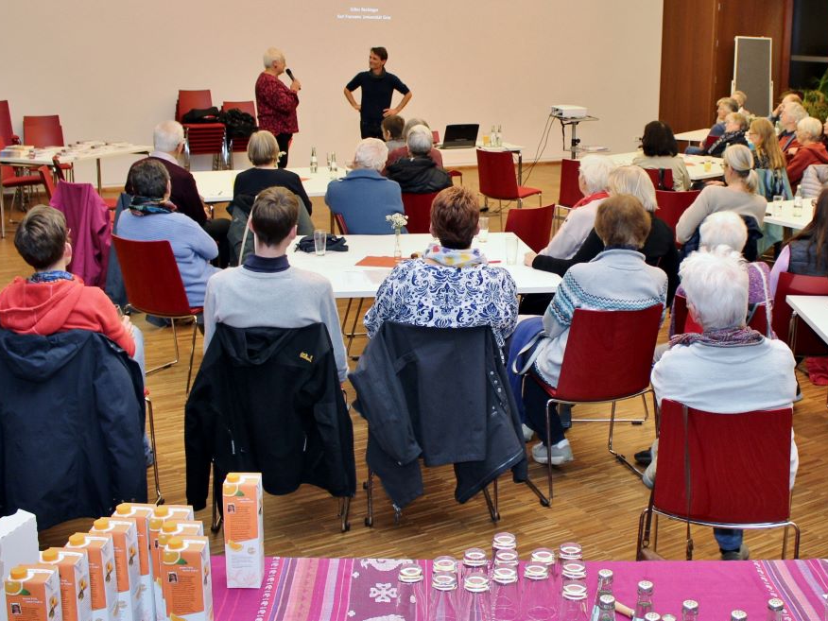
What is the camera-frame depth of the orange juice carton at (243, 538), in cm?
217.4
